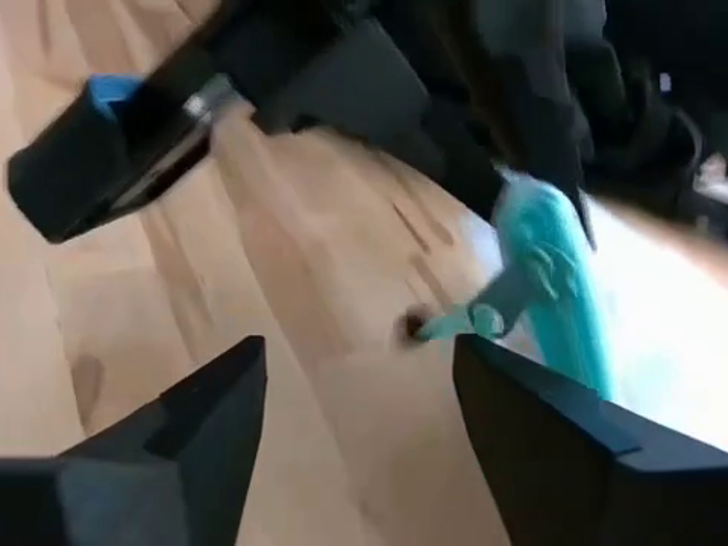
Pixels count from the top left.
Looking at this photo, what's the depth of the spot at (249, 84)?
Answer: Its depth is about 9.9 centimeters.
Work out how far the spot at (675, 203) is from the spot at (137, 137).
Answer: That's roughly 40.5 centimeters.
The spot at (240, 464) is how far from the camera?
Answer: 8.0 centimeters or so.
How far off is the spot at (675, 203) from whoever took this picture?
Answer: Its depth is about 39.3 centimeters.
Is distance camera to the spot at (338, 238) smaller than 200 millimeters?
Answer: No.
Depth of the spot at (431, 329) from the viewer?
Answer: Depth: 25.3 centimeters.
